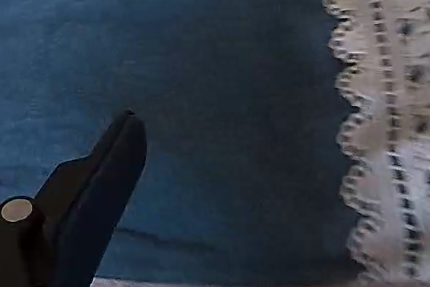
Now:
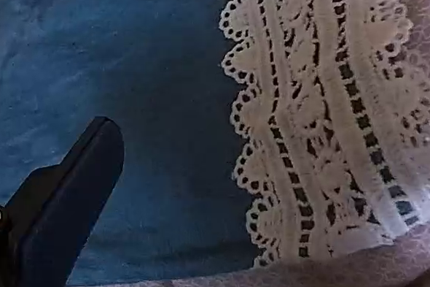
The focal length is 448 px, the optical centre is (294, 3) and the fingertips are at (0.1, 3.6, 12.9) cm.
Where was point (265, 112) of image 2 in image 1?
[380, 139]
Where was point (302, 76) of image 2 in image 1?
out of view
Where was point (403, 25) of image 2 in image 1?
out of view
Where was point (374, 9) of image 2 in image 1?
out of view
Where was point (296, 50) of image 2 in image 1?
[422, 87]
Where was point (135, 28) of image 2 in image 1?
[223, 25]
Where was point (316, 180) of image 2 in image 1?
out of view
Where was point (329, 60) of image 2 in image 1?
out of view
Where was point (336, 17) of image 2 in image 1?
out of view
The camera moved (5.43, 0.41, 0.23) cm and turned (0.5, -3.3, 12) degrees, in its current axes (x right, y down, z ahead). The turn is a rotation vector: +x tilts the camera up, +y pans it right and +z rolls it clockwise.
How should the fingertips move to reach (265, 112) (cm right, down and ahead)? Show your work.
Same point in image 1: (380, 139)
Lens distortion: small
Without the rotation = (380, 139) rotated by (-0.5, 3.3, -12) degrees = (435, 121)
Disparity in x = 435 - 265 = 170 px
Pixels from centre = 435 - 294 = 141 px
Depth = (focal length * move right - pixels from centre * move ahead) / disparity = (448 * 5.43 - 141 * 0.23) / 170 = (2432.64 - 32.43) / 170 = 2400.21 / 170 = 14.1 cm
Right of the camera = (x - centre x) * depth / focal length = (265 - 294) * 14.1 / 448 = -0.9 cm
Down from the camera = (y - centre y) * depth / focal length = (112 - 3) * 14.1 / 448 = 3.4 cm
Offset = (right, down, depth) - fingertips = (-0.9, 3.4, 14.1) - (0.1, 3.6, 12.9) = (-1.0, -0.2, 1.2) cm
Between the fingers? maybe
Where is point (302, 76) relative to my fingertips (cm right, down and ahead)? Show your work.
Same point in image 1: out of view, so can't triangulate
Estimated depth: about 12.9 cm
Right of the camera = (x - centre x) * depth / focal length = (302 - 294) * 12.9 / 448 = 0.2 cm
Down from the camera = (y - centre y) * depth / focal length = (76 - 3) * 12.9 / 448 = 2.1 cm
Offset = (right, down, depth) - fingertips = (0.2, 2.1, 12.9) - (0.1, 3.6, 12.9) = (0.1, -1.5, 0.0) cm
Between the fingers? maybe
